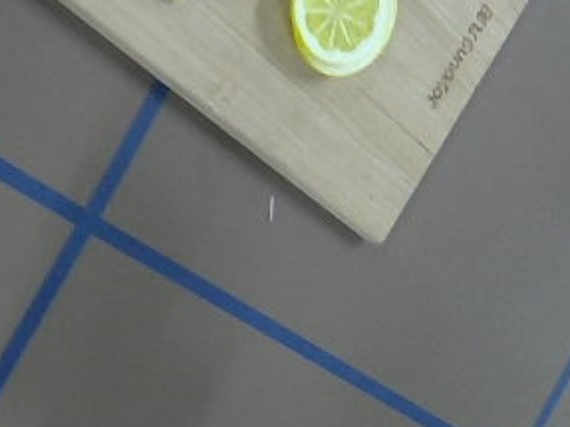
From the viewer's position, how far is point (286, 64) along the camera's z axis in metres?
0.509

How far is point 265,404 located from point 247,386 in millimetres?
19

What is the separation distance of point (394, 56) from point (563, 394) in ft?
1.026

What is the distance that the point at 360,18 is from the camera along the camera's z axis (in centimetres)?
50.8

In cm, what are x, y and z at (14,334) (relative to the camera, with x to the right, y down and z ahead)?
(-14.0, 6.3, 46.9)

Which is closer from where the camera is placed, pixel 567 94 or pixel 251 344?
pixel 251 344

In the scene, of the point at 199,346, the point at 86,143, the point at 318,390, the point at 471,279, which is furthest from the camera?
the point at 471,279

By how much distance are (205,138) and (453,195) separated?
0.611ft

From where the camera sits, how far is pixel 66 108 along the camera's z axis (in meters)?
0.463

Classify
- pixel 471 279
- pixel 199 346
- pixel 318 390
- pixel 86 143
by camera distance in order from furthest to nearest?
1. pixel 471 279
2. pixel 318 390
3. pixel 199 346
4. pixel 86 143

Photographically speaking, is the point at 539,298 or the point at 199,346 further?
the point at 539,298

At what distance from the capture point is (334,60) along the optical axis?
0.502m

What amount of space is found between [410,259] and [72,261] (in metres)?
0.227

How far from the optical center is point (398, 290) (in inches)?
23.62

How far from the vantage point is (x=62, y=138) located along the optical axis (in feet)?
1.523

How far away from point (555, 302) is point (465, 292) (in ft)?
0.290

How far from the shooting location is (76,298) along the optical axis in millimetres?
483

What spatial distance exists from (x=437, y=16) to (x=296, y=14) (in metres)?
0.111

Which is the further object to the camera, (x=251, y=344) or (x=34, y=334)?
(x=251, y=344)

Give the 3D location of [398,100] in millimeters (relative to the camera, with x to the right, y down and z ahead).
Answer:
(66, -66, 553)

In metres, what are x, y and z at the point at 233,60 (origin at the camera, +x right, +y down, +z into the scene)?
(-0.027, -0.080, 0.491)

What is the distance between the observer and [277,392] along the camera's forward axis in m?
0.563

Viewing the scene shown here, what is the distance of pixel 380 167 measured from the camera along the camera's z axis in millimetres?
556
